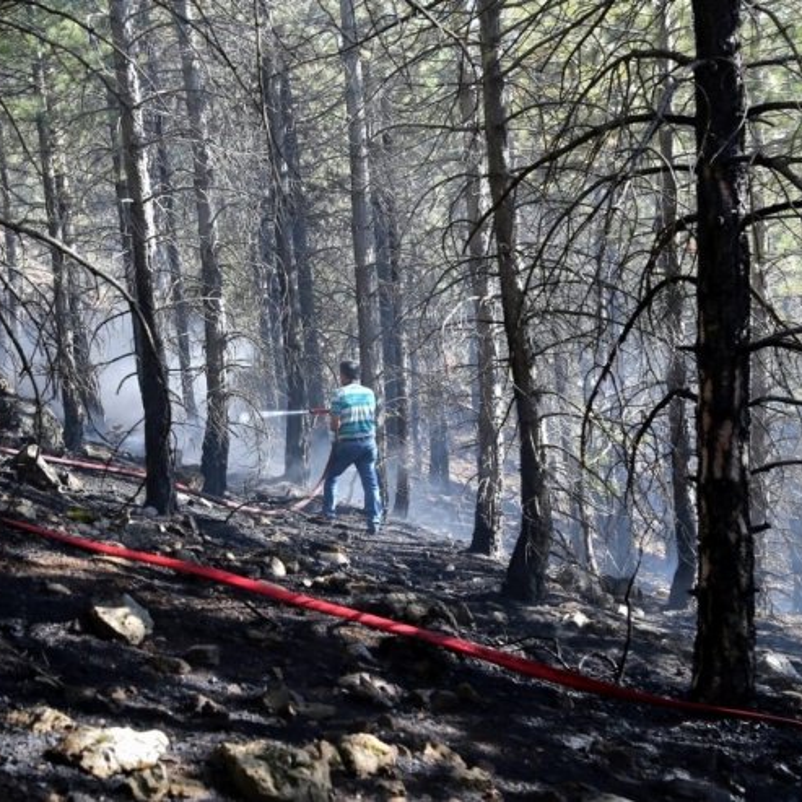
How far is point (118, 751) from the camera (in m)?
3.127
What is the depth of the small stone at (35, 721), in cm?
334.0
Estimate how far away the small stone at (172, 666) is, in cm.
421.5
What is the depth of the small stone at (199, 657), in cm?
440.2
